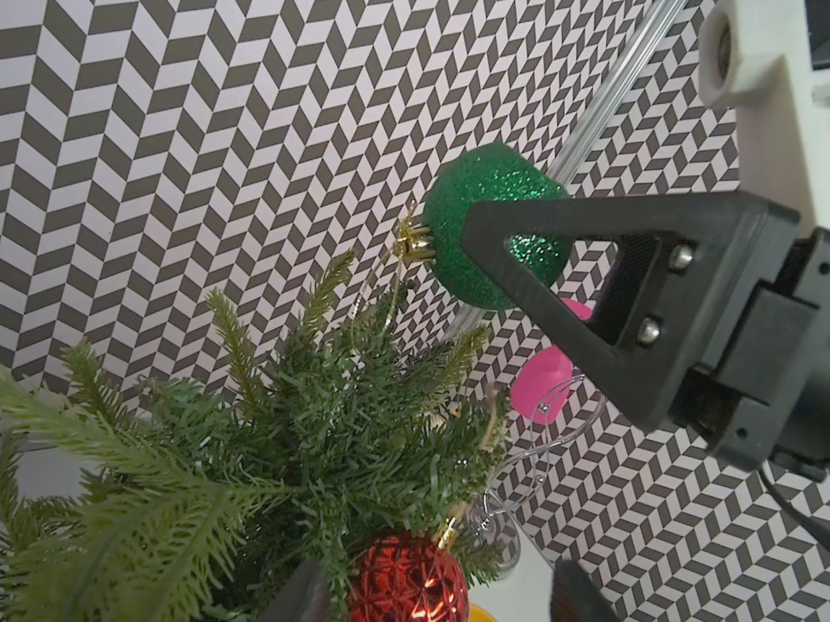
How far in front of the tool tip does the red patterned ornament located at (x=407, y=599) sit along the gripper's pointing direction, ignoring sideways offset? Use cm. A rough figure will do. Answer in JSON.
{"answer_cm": 5}

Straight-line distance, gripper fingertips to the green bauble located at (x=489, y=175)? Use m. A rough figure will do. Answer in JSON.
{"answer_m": 0.12}

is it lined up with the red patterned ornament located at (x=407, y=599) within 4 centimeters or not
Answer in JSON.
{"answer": false}

